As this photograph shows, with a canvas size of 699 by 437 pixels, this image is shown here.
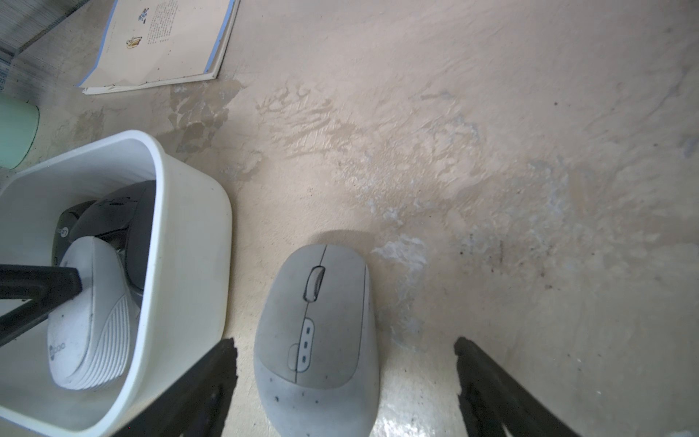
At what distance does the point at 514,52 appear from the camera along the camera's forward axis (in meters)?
0.147

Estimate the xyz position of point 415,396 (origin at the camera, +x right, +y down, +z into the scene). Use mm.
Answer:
(38, 92, 134)

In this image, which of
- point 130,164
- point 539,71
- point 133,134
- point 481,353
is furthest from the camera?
point 130,164

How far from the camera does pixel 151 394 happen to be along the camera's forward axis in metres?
0.136

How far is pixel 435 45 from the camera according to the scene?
6.56 inches

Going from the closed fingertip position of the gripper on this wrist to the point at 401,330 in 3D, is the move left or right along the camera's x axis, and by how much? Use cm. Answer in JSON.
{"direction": "right", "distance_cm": 3.2}

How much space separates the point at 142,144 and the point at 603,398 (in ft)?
0.919

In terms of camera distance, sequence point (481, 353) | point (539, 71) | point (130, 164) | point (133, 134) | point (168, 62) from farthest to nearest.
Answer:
point (168, 62), point (130, 164), point (133, 134), point (539, 71), point (481, 353)

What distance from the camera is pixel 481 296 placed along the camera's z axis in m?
0.131

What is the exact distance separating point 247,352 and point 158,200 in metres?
0.113

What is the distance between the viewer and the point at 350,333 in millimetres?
121

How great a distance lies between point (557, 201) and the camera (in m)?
0.126

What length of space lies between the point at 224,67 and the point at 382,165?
200 millimetres

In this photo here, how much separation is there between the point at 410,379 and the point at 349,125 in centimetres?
15.6

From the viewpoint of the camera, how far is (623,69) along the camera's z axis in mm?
126

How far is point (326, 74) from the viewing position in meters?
0.197

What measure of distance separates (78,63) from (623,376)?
68.0cm

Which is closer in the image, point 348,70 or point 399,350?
point 399,350

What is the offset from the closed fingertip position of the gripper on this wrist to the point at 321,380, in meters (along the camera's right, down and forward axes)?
(-0.012, 0.022, 0.021)

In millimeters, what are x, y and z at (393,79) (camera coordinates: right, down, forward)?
(34, -90, 173)

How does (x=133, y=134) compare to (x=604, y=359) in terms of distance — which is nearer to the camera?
(x=604, y=359)

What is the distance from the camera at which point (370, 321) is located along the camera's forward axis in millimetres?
130

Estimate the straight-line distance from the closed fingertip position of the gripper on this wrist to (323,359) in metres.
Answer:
0.028

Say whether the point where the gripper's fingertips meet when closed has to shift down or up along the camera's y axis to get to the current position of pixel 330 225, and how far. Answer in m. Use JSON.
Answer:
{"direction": "up", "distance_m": 0.045}

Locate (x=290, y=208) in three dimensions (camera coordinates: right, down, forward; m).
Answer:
(-0.041, -0.006, 0.186)

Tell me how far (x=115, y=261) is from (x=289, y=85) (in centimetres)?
17.6

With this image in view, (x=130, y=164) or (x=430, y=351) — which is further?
(x=130, y=164)
